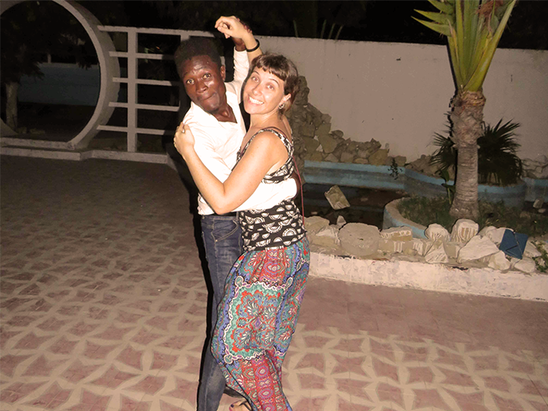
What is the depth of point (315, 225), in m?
4.570
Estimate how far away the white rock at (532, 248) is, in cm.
414.1
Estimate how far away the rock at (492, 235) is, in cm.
424.2
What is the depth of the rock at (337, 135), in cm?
889.1
